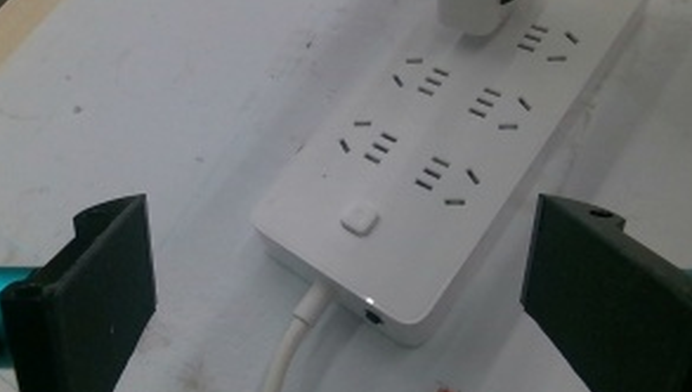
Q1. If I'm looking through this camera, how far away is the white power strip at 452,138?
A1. around 0.222 metres

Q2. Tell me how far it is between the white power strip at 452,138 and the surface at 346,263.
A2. around 0.071 metres

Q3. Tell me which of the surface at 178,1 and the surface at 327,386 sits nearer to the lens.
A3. the surface at 327,386

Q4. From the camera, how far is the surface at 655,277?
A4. around 0.077 metres

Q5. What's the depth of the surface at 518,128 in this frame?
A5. around 0.220 metres

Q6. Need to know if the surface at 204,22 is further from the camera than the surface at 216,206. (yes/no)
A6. yes

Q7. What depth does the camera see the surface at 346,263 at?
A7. around 0.199 metres

